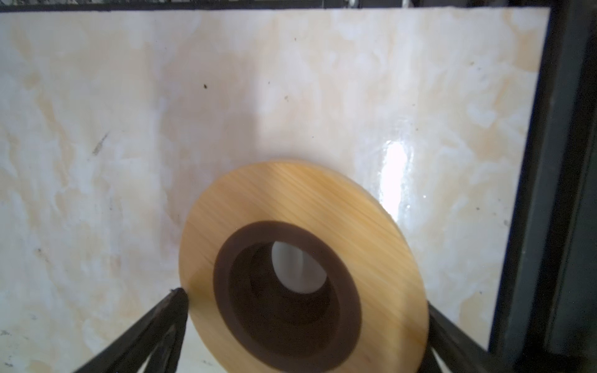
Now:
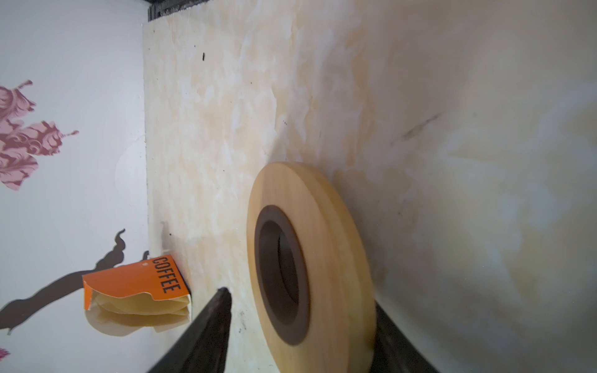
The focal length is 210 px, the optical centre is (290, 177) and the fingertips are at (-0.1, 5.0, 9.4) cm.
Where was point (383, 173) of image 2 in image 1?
[91, 184]
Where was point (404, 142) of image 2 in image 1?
[96, 157]
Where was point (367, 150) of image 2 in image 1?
[73, 170]
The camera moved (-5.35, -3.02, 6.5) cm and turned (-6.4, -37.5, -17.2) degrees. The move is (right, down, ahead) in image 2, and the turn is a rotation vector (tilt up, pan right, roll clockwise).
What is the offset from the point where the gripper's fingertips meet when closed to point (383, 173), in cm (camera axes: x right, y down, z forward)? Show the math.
Same point in image 1: (91, 184)
Lens distortion: small
Corrected for the turn = (91, 184) rotated by (6.4, 37.5, 17.2) degrees = (273, 135)
Shift in x = 273 - 383 = -110 px
Pixels from centre = 273 - 290 = -17 px
Depth = (focal length * move right - pixels from centre * move ahead) / shift = (210 * (-5.35) - (-17) * 6.5) / (-110) = (-1123.5 - (-110.5)) / (-110) = -1013 / (-110) = 9.2 cm
Right of the camera = (x - centre x) * depth / focal length = (383 - 290) * 9.2 / 210 = 4.1 cm
Down from the camera = (y - centre y) * depth / focal length = (173 - 177) * 9.2 / 210 = -0.2 cm
From the fingertips = (right, down, depth) - fingertips = (4.1, -0.2, 9.2) - (-0.1, 5.0, 9.4) = (4.2, -5.2, -0.2) cm
Between the fingers? no
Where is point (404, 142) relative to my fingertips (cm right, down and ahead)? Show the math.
Same point in image 1: (96, 157)
Lens distortion: small
Corrected for the turn = (96, 157) rotated by (6.4, 37.5, 17.2) degrees = (281, 115)
Shift in x = 281 - 404 = -123 px
Pixels from centre = 281 - 290 = -9 px
Depth = (focal length * move right - pixels from centre * move ahead) / shift = (210 * (-5.35) - (-9) * 6.5) / (-123) = (-1123.5 - (-58.5)) / (-123) = -1065 / (-123) = 8.7 cm
Right of the camera = (x - centre x) * depth / focal length = (404 - 290) * 8.7 / 210 = 4.7 cm
Down from the camera = (y - centre y) * depth / focal length = (142 - 177) * 8.7 / 210 = -1.4 cm
From the fingertips = (right, down, depth) - fingertips = (4.7, -1.4, 8.7) - (-0.1, 5.0, 9.4) = (4.8, -6.4, -0.7) cm
Between the fingers? no
